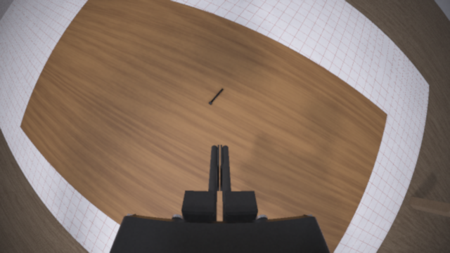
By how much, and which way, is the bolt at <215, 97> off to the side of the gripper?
left by 0.6 cm
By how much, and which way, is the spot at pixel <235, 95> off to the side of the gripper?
right by 1.9 cm
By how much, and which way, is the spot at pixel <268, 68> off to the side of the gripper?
right by 6.7 cm
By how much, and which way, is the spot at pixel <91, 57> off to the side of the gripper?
left by 21.5 cm
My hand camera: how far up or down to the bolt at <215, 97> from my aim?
up by 0.6 cm
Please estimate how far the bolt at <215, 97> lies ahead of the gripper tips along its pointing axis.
around 12.4 cm
